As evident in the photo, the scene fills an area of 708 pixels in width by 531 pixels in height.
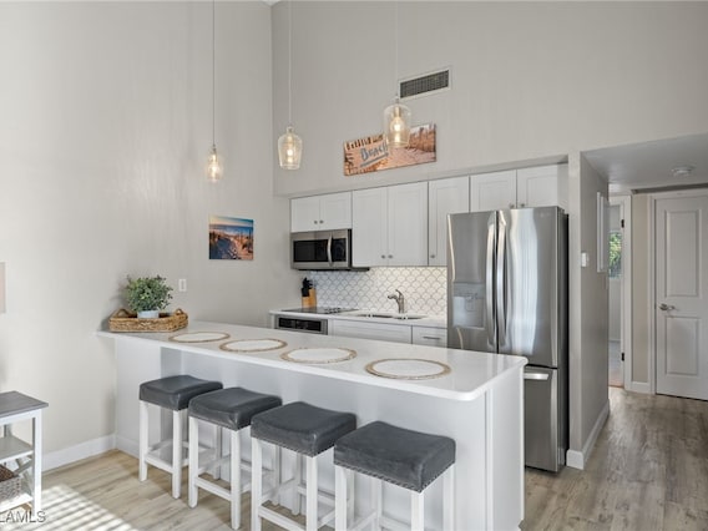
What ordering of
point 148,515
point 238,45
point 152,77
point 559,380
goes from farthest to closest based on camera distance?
1. point 238,45
2. point 152,77
3. point 559,380
4. point 148,515

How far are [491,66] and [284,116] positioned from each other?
2.15 meters

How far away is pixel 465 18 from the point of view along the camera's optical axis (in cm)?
350

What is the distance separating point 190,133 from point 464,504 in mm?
3447

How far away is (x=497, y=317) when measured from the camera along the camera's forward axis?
3176 mm

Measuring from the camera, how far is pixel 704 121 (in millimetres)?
2632

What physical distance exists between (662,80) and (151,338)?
3506 mm

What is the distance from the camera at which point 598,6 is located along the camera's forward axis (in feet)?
9.65

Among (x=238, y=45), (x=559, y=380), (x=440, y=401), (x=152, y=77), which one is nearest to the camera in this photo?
(x=440, y=401)

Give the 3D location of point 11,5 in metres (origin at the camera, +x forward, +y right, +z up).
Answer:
(2.96, -2.17, 1.65)

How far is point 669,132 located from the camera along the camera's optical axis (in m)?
2.73

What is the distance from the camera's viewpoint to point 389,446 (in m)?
1.88

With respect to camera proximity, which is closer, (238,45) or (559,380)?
(559,380)

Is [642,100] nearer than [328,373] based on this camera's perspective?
No

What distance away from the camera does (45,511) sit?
102 inches

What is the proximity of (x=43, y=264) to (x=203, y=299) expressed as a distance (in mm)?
1289

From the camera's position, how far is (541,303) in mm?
3033

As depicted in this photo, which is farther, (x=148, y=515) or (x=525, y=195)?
(x=525, y=195)

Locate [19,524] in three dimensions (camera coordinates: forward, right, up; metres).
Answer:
(2.48, -1.77, -1.37)

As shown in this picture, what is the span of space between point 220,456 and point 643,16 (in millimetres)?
3749

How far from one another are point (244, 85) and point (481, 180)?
244 cm

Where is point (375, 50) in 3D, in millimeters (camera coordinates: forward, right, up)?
(4065, 191, 1882)

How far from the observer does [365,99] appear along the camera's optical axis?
13.5 ft
